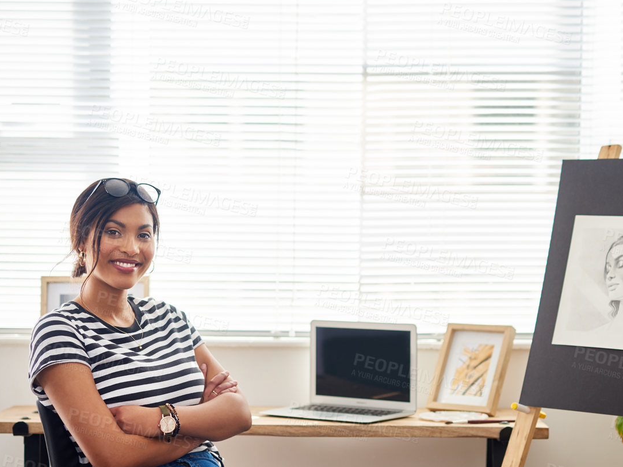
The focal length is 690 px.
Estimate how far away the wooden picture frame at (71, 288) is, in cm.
211.3
